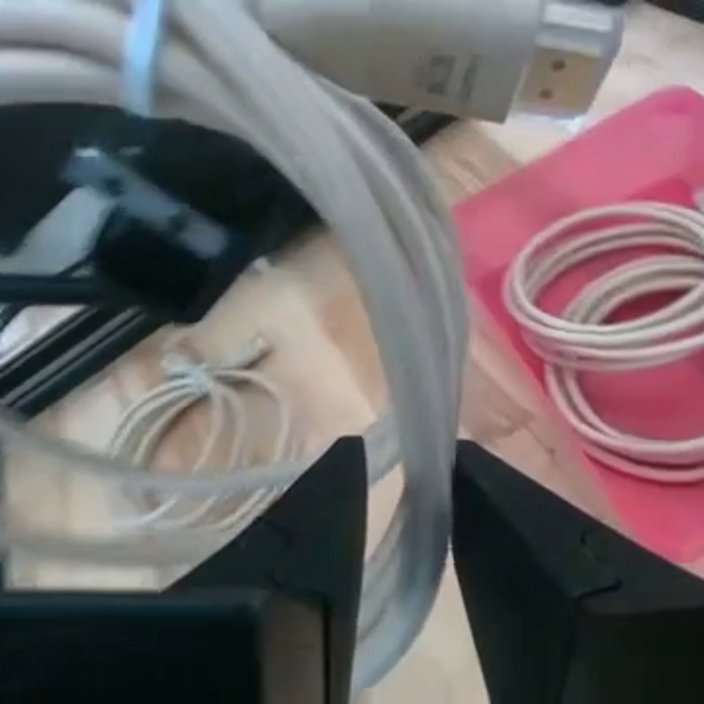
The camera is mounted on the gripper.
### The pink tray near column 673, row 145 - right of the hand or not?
Yes.

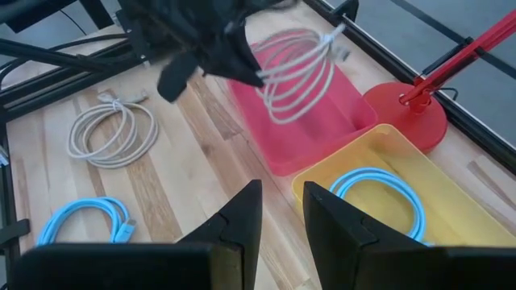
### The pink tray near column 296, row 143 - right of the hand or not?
Yes.

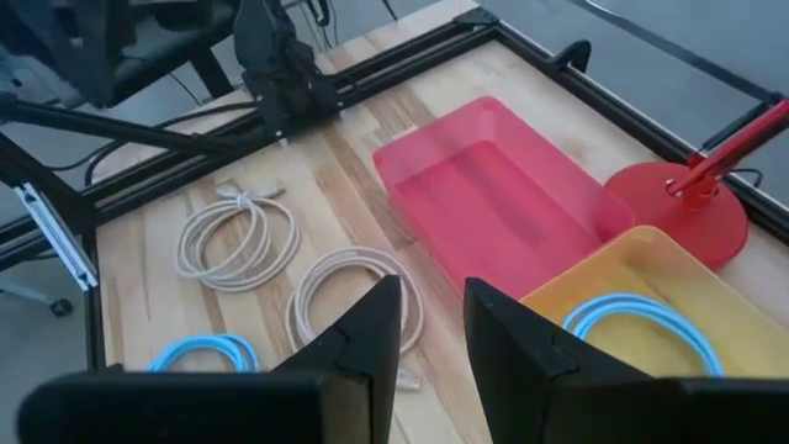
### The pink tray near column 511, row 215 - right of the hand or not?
Yes.

